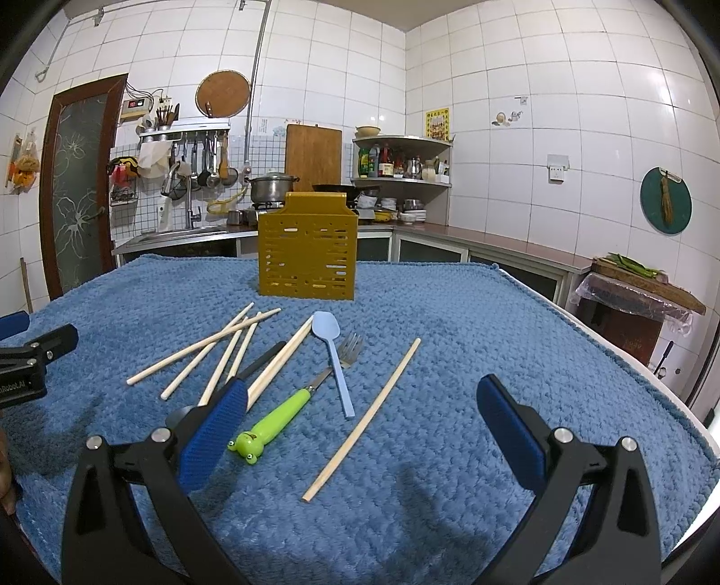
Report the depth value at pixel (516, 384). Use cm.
23.2 cm
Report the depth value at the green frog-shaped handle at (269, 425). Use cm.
16.9 cm
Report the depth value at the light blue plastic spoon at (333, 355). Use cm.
26.7 cm
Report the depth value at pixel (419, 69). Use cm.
178.7 cm
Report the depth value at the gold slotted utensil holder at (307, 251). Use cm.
40.1 cm
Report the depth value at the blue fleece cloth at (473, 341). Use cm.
31.8 cm
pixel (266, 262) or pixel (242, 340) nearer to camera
pixel (242, 340)
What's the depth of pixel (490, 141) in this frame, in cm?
150.8 cm
